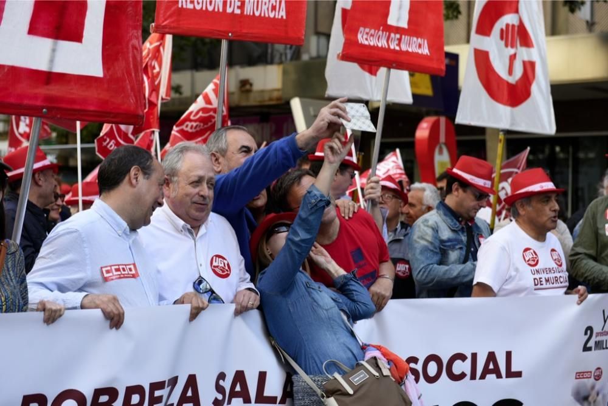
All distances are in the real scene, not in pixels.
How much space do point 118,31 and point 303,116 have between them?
13.8 ft

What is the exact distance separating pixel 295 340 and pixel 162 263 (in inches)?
27.0

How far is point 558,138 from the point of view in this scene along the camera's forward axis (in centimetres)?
1992

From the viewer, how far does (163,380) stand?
4.15 meters

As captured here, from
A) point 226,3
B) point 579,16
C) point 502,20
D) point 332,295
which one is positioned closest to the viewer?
point 332,295

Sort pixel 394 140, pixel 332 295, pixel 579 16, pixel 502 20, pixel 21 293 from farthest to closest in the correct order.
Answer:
pixel 394 140
pixel 579 16
pixel 502 20
pixel 332 295
pixel 21 293

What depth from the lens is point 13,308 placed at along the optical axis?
3604 mm

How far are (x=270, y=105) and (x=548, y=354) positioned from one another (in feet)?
53.9

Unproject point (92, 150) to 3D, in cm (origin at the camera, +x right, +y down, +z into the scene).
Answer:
(-457, -114, 2088)

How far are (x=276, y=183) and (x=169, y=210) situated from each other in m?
0.73

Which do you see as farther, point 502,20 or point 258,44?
point 258,44

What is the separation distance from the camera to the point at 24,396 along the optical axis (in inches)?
145

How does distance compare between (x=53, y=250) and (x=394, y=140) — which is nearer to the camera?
(x=53, y=250)

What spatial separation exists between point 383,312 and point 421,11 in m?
2.25

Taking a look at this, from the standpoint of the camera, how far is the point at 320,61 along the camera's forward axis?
19.4m

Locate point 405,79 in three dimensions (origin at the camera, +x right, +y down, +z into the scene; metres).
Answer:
(0.85, -1.03, 8.06)

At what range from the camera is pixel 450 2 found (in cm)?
1634

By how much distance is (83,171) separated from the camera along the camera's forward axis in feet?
78.4

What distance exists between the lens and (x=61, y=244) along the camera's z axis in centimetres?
381

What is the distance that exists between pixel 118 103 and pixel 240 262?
0.92 metres

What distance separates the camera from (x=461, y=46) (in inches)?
731

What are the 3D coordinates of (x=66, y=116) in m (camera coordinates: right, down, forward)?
(-1.03, -0.38, 4.20)

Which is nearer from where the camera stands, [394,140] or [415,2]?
[415,2]
